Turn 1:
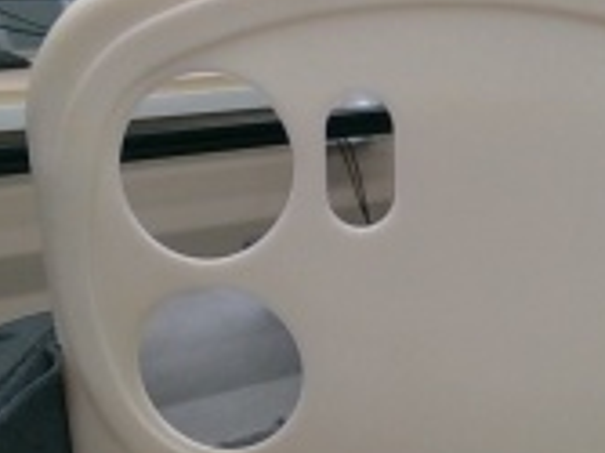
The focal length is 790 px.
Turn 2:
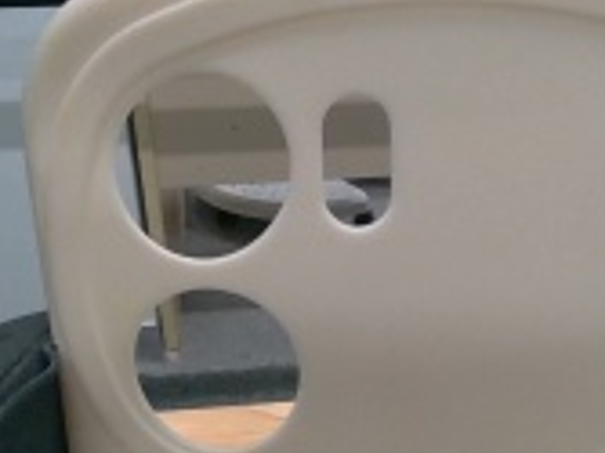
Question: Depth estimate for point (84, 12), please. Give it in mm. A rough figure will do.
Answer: 72 mm

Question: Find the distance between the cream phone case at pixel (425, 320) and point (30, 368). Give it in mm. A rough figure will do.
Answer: 41 mm

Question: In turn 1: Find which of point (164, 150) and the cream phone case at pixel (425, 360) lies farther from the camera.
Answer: Point (164, 150)

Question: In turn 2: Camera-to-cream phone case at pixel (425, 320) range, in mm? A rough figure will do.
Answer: 75 mm

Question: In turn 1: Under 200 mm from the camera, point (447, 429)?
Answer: Yes

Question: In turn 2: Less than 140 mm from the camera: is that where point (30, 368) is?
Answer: Yes

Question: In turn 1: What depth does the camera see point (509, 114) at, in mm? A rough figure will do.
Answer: 72 mm

